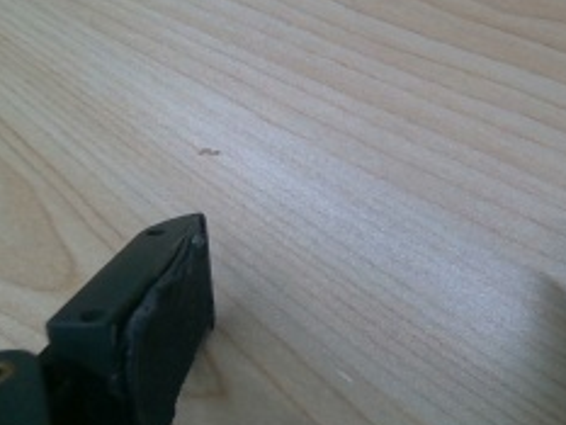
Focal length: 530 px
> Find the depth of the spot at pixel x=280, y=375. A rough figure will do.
Roughly 10 cm
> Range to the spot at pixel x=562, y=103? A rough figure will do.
Roughly 12 cm
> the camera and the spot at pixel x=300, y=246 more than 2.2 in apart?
Yes
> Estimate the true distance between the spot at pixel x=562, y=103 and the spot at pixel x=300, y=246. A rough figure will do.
Roughly 7 cm
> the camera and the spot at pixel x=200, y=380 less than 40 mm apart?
No
